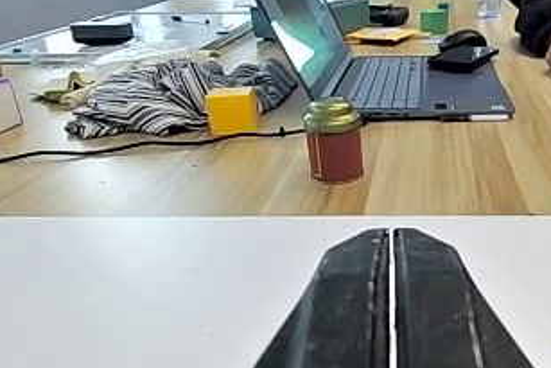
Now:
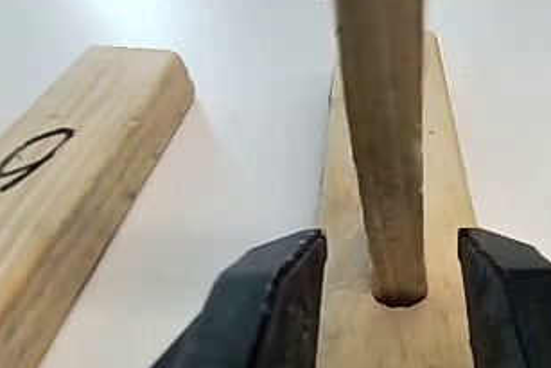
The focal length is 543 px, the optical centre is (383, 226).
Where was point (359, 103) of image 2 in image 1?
moved
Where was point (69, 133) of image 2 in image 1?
out of view
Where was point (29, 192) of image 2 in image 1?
out of view
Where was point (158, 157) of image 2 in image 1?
out of view
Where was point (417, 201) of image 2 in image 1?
out of view
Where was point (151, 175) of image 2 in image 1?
out of view
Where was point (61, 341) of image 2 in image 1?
out of view
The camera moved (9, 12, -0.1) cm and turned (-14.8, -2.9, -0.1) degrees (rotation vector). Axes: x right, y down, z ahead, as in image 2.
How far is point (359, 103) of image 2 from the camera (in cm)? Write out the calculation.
In image 1: it moved, so can't triangulate
Depth ~ 7.2 cm
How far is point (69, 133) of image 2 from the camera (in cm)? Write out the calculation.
In image 1: out of view, so can't triangulate
Depth ~ 15.6 cm
